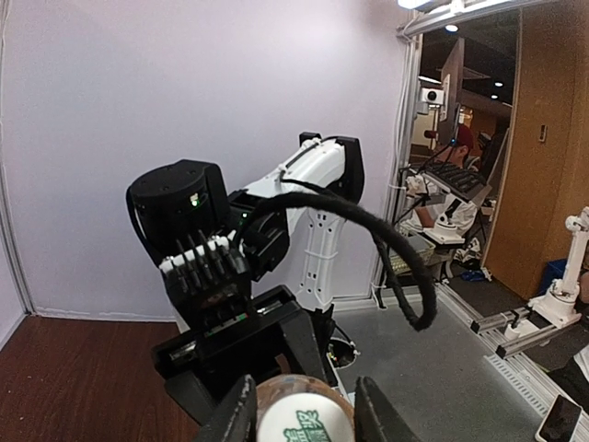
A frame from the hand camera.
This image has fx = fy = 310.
### The cap at (304, 425) — depth?
[a] 1 inch
[b] 3 inches
[b] 3 inches

### What's the distance to the surface at (270, 139) from the camera position?
[a] 26 inches
[b] 15 inches
[a] 26 inches

### Who's closer to the camera, the surface at (490, 71) or the surface at (240, 407)?
[a] the surface at (490, 71)
[b] the surface at (240, 407)
[b] the surface at (240, 407)

### I want to know how far the surface at (87, 187) is from the camera.
[a] 72 inches
[b] 13 inches
[c] 41 inches
[d] 23 inches
[d] 23 inches

### The surface at (319, 417) and the surface at (239, 154): which is further from the camera?
[a] the surface at (319, 417)
[b] the surface at (239, 154)
[b] the surface at (239, 154)

### i need the depth for the surface at (370, 404)
[a] 2 inches
[b] 1 inch
[c] 4 inches
[d] 3 inches
[d] 3 inches

### How far off is the cap at (304, 425) from the surface at (87, 187)?
[a] 29 inches
[b] 118 inches
[c] 14 inches
[d] 58 inches
[a] 29 inches

